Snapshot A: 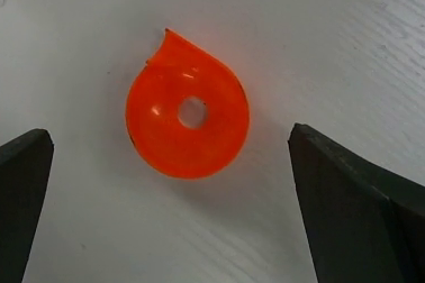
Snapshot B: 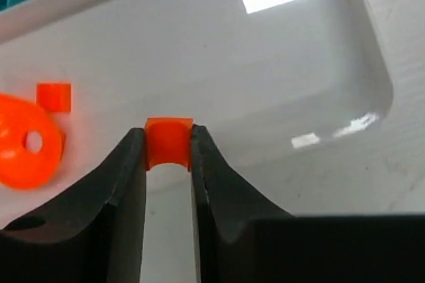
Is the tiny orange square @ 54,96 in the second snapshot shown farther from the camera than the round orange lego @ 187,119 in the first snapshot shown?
yes

